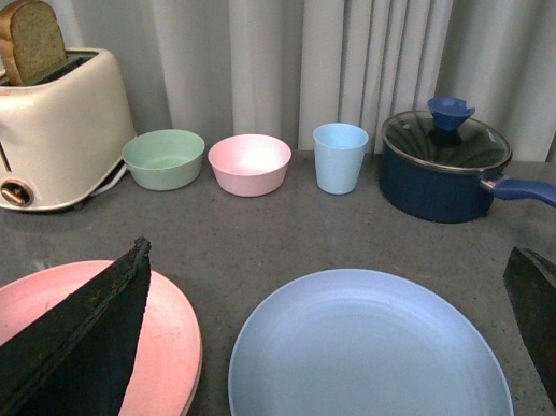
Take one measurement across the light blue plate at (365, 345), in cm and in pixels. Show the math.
Actual size: about 21.6 cm
Edge pixels: (236, 342), (486, 342)
Size in the image = 486 - 236 = 250 px
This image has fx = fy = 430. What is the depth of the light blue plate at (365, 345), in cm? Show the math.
Depth = focal length * actual size / size in the image = 430 * 21.6 / 250 = 37.2 cm
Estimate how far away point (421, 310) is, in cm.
41.4
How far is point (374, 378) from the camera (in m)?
0.36
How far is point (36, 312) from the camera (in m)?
0.40
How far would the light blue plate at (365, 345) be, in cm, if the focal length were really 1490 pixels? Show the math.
Depth = focal length * actual size / size in the image = 1490 * 21.6 / 250 = 128.7 cm
